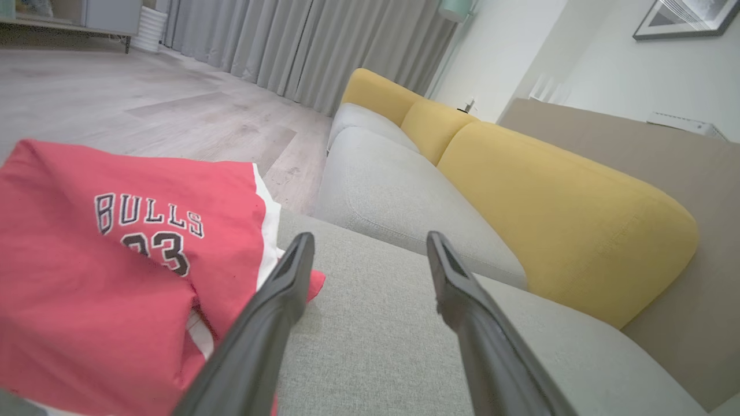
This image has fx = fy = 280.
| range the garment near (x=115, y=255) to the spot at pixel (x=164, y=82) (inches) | 95.2 |
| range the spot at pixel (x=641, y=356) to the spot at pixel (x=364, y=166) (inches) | 31.5 |
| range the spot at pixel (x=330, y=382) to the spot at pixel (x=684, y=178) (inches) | 45.3 |
